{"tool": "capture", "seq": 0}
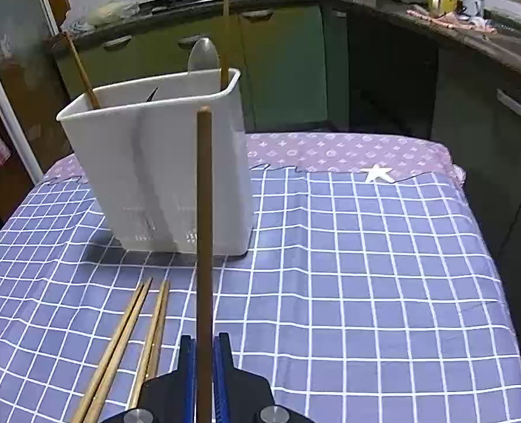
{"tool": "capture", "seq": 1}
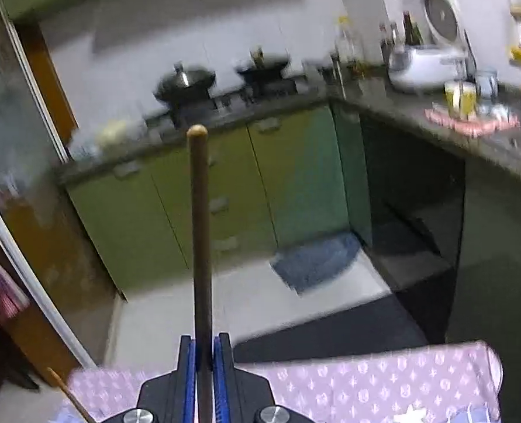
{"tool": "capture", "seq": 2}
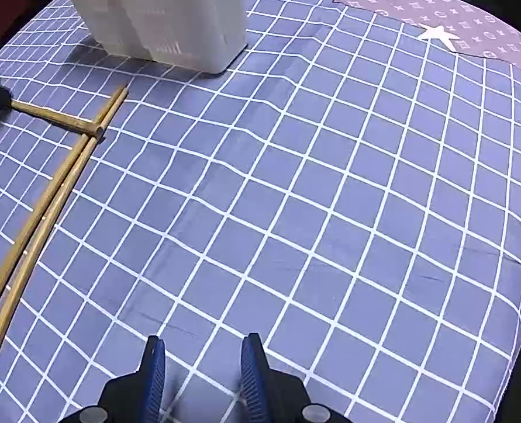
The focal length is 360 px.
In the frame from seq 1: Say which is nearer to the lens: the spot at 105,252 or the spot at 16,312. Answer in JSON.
{"value": "spot at 16,312"}
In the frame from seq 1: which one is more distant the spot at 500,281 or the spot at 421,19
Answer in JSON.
{"value": "spot at 421,19"}
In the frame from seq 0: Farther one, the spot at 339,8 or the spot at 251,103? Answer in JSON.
{"value": "spot at 251,103"}
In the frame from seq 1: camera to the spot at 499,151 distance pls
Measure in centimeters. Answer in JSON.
{"value_cm": 68.8}
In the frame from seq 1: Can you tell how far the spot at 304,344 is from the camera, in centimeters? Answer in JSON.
{"value_cm": 135.9}
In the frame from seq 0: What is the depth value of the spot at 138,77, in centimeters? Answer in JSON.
{"value_cm": 155.8}
